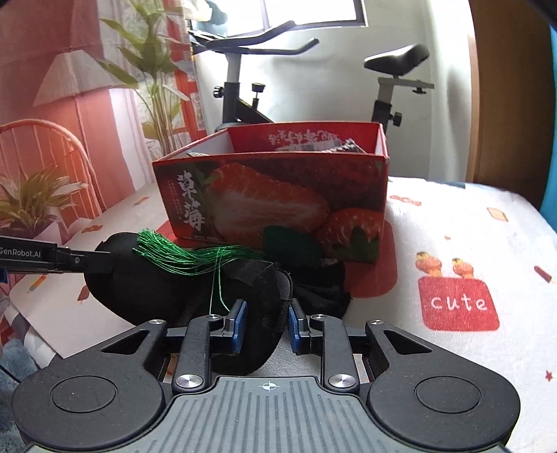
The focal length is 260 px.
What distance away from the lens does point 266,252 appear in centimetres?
28.8

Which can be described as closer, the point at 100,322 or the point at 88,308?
the point at 100,322

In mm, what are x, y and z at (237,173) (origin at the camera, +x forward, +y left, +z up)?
(289, 34, 80)

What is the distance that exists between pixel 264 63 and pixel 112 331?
4.142 ft

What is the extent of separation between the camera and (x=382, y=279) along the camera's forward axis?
0.266 m

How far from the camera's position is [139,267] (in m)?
0.195

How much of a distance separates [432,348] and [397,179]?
1.687 feet

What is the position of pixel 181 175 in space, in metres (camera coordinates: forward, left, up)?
(0.324, 0.114, 0.090)

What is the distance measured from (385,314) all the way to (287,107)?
1.163 meters

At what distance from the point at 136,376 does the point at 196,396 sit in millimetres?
19

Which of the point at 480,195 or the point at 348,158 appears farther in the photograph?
the point at 480,195

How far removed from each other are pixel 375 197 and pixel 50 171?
616mm

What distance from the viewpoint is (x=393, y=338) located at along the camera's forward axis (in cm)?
8.5

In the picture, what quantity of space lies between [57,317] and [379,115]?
1016 mm

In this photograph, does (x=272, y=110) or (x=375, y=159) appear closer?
(x=375, y=159)

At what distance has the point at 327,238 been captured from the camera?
293 millimetres

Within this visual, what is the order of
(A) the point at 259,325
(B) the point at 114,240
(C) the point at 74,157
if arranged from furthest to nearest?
(C) the point at 74,157
(B) the point at 114,240
(A) the point at 259,325

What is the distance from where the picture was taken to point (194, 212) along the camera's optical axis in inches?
13.86

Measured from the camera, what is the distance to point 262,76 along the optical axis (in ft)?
3.553

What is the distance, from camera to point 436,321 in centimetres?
20.3

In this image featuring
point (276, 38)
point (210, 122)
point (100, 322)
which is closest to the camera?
point (100, 322)

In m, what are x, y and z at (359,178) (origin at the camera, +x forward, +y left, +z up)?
(0.239, -0.090, 0.064)

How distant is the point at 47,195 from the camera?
0.406 m
